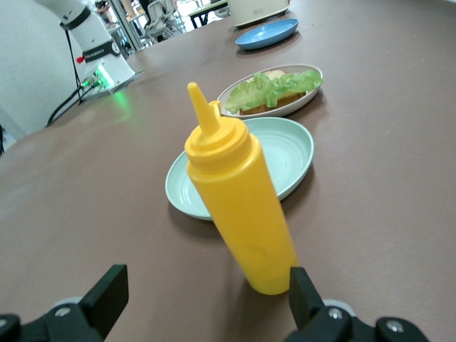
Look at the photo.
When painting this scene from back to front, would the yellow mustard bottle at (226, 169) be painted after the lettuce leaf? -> Yes
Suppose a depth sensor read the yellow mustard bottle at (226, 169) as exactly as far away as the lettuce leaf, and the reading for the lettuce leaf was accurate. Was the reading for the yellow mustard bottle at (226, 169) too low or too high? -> Too high
